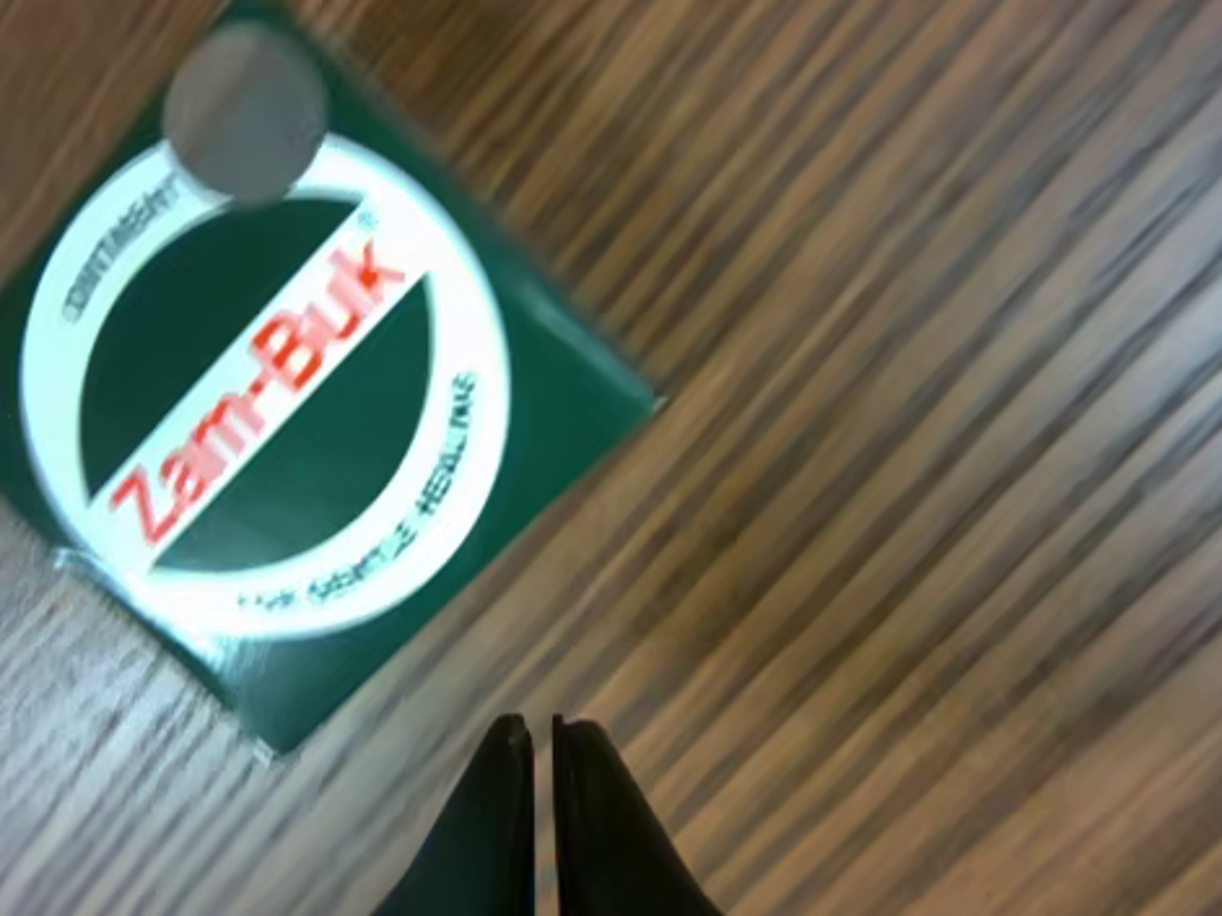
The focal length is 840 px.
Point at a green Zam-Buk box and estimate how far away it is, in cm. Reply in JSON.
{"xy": [278, 395], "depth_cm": 9.2}
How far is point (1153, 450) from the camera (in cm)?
10.5
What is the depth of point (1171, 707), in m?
0.110
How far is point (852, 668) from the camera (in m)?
0.115
